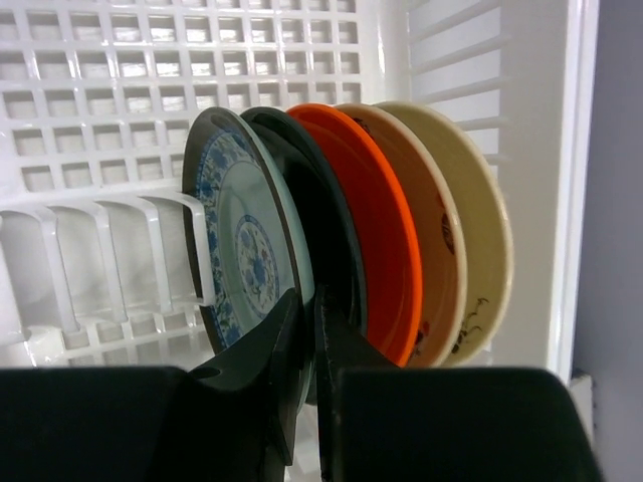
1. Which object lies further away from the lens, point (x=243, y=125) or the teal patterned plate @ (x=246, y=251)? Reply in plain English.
That's the teal patterned plate @ (x=246, y=251).
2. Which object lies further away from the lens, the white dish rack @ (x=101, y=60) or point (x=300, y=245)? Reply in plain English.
That's the white dish rack @ (x=101, y=60).
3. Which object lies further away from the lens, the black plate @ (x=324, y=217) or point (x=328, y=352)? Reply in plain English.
That's the black plate @ (x=324, y=217).
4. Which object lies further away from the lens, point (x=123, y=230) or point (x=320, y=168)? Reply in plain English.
That's point (x=123, y=230).
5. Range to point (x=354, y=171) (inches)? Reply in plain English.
6.4 in or so.
